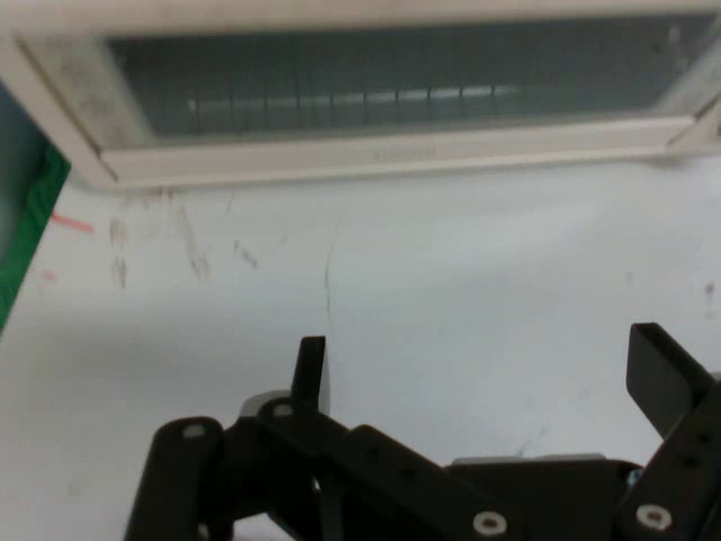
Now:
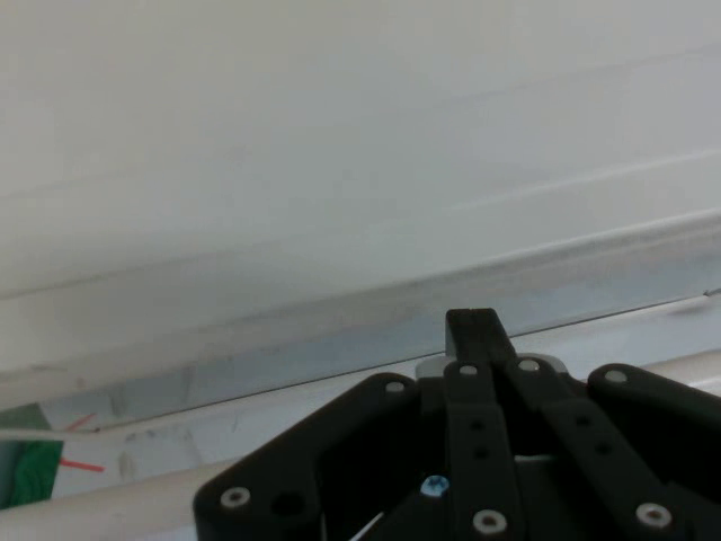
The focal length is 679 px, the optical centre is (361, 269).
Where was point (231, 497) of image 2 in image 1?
on the gripper
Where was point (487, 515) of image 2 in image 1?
on the gripper
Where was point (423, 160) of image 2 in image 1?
out of view
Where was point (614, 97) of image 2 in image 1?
out of view
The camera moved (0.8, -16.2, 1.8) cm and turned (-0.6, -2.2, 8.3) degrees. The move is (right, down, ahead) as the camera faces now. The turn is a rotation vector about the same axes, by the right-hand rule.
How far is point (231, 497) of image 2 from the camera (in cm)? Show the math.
Same point in image 1: it moves with the camera, so can't triangulate
Estimated depth ≈ 11.1 cm
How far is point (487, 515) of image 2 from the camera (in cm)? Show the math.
Same point in image 1: it moves with the camera, so can't triangulate
Estimated depth ≈ 9.8 cm
